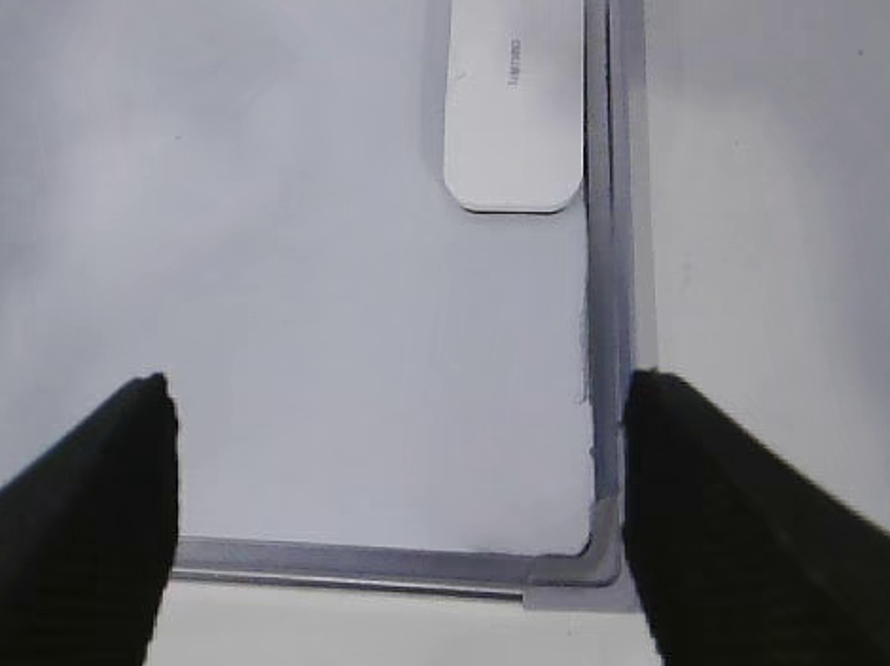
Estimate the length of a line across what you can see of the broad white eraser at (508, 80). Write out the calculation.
True size ~ 6.2 cm
Edges: (448, 79), (582, 83)
Size in the image = sqrt((582 - 448)**2 + (83 - 79)**2) = 134 px
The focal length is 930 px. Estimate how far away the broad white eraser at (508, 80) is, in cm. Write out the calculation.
Depth = focal length * true size / size in the image = 930 * 6.2 / 134 = 43.0 cm
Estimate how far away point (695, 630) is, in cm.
9.7
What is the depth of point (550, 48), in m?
0.429
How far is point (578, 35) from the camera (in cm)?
43.1
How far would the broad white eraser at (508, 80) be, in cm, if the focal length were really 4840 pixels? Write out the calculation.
Depth = focal length * true size / size in the image = 4840 * 6.2 / 134 = 223.9 cm
